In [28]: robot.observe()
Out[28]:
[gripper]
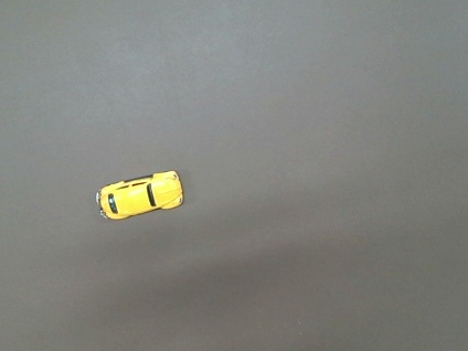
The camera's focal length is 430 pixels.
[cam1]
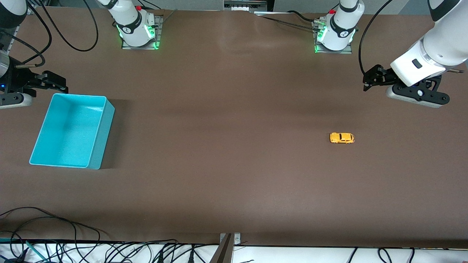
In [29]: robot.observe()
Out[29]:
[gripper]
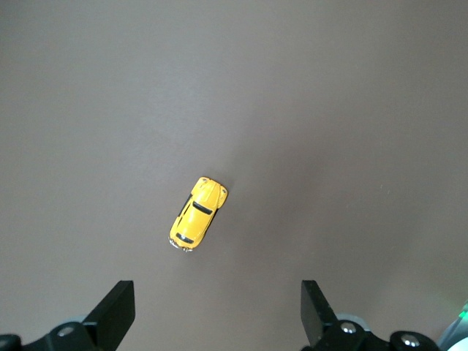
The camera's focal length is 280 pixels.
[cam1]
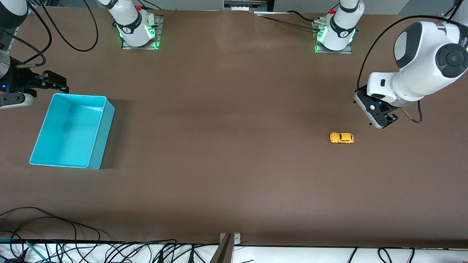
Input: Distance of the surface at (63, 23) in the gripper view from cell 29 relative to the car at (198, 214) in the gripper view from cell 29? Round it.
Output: 0.31 metres
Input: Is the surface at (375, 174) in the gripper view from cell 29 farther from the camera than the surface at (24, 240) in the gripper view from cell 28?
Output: No
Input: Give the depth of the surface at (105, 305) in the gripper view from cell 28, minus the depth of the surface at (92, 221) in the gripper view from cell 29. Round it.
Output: 0.16 metres
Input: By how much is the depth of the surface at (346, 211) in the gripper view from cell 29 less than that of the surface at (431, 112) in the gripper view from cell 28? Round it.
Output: 0.15 metres
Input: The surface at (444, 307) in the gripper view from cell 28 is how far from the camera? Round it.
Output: 0.61 metres
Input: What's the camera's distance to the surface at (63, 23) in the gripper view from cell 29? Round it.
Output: 0.37 metres
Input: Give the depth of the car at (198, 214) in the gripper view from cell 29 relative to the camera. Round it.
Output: 0.39 metres
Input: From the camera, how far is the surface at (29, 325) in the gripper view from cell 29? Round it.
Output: 0.42 metres
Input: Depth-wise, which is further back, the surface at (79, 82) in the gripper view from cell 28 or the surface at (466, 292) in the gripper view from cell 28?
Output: The surface at (466, 292) in the gripper view from cell 28
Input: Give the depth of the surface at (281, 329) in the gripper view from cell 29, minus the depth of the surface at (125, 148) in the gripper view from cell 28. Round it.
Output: -0.10 metres
